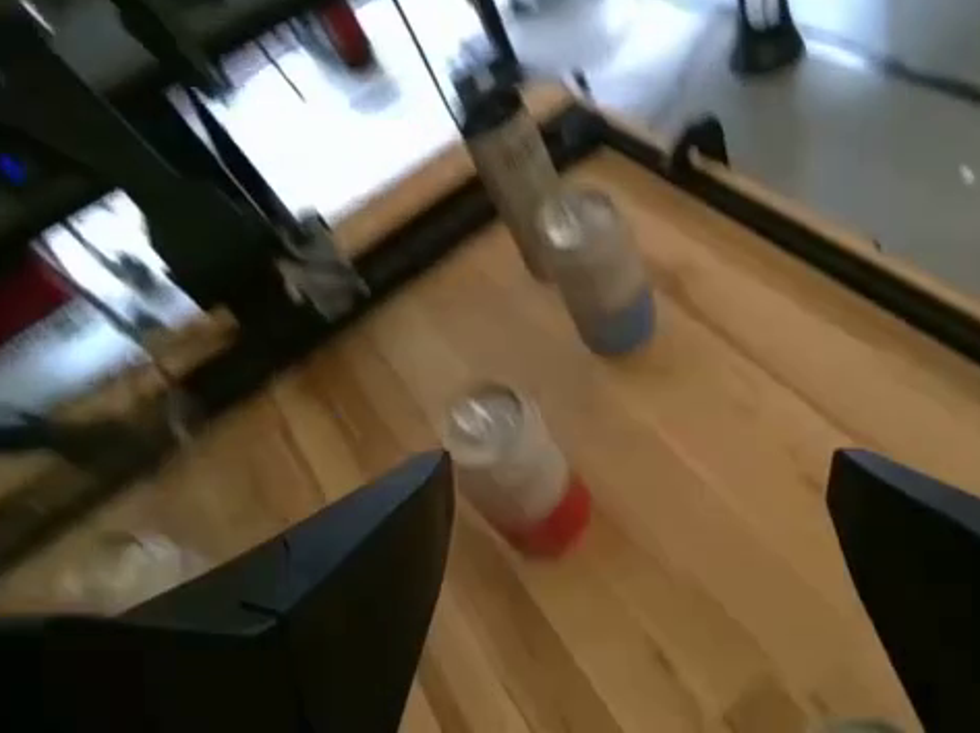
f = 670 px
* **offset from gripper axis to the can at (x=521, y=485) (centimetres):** 4.8 left, 13.9 down
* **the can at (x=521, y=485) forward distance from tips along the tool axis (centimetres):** 22.8
